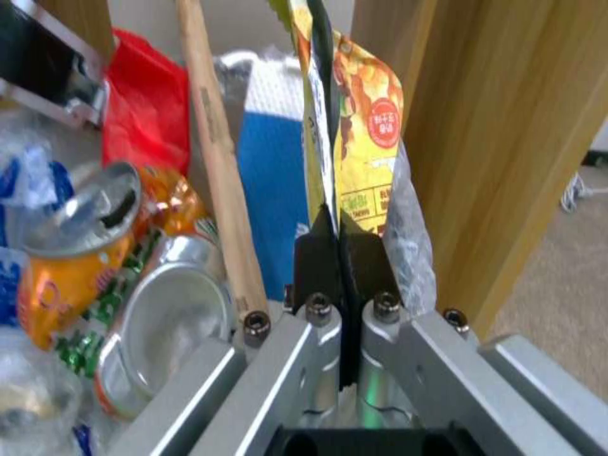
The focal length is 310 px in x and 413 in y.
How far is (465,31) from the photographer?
42.6 centimetres

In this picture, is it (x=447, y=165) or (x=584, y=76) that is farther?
(x=447, y=165)

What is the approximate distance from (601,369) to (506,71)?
47.3 centimetres

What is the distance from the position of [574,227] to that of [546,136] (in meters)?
0.720

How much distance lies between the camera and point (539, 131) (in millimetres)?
322

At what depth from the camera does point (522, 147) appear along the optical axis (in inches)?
13.50

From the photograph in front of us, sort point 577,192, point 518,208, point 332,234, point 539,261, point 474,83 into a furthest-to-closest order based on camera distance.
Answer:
point 577,192
point 539,261
point 474,83
point 518,208
point 332,234

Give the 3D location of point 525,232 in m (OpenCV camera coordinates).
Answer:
(0.246, 0.006, 0.336)

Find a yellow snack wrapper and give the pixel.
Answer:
(363,132)

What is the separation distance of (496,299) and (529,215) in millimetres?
93

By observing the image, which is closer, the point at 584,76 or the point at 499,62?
the point at 584,76

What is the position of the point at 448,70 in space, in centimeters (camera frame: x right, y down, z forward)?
(21.3, -17.1, 44.8)

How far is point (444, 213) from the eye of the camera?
50.0cm

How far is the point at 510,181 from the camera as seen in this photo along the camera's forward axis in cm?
36.0

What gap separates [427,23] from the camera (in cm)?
37.5

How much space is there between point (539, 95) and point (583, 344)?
46.6cm

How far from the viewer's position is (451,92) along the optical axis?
462mm

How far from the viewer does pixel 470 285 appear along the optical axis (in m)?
0.425
